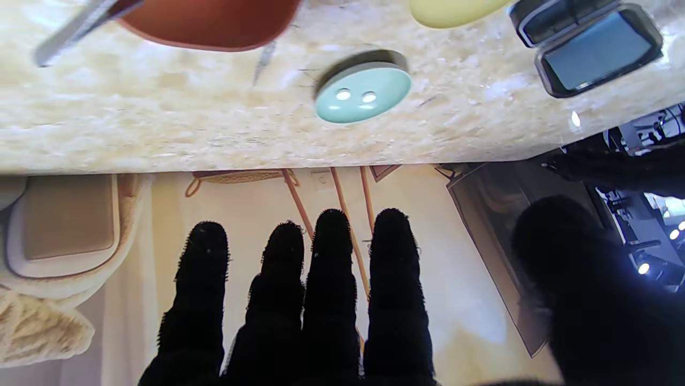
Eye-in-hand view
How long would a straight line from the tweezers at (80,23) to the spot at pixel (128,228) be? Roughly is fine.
The distance is about 31 cm.
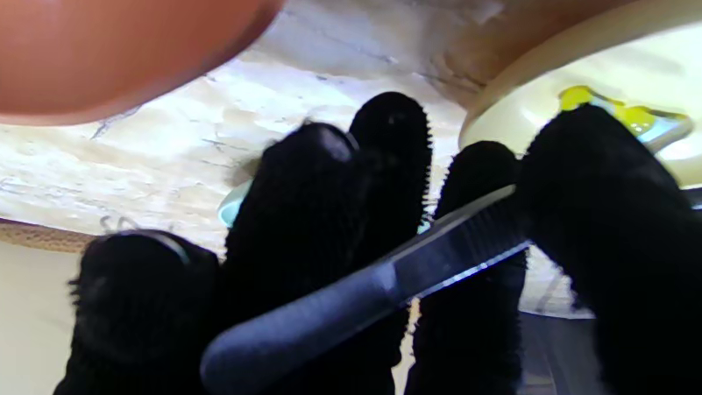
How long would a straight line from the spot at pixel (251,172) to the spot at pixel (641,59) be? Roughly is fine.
The distance is about 16 cm.
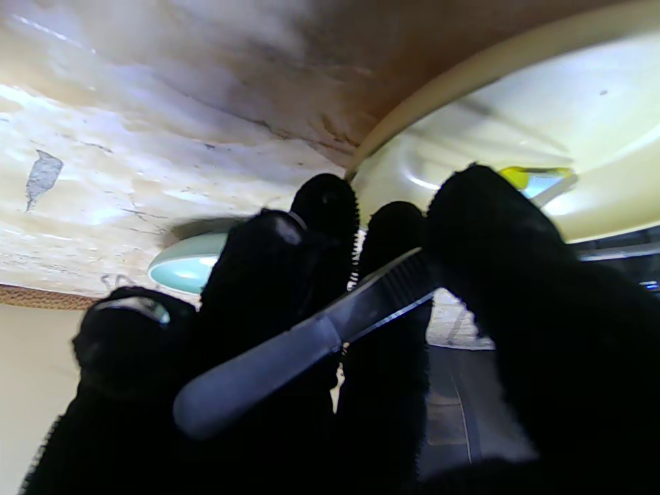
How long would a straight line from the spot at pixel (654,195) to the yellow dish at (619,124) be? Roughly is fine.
The distance is about 3 cm.
